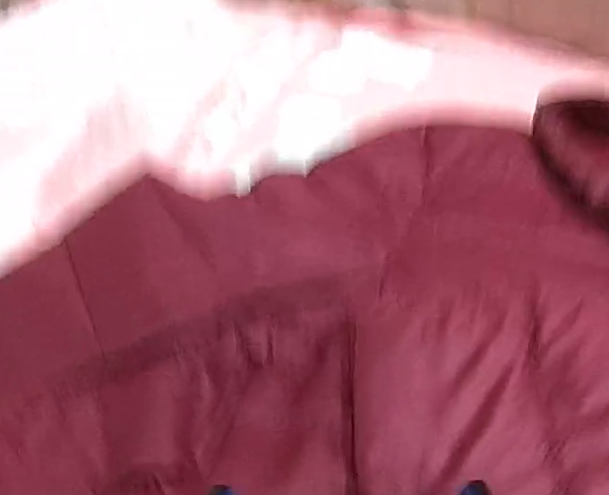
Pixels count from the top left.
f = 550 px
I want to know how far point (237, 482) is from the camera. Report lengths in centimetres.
approximately 18.1 centimetres
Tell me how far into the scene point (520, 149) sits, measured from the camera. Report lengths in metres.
approximately 0.316 metres
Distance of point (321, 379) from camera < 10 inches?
yes
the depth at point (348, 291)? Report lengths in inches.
approximately 9.6 inches
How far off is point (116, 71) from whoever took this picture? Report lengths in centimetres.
approximately 39.7 centimetres
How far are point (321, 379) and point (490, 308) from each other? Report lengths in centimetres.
approximately 8.0 centimetres
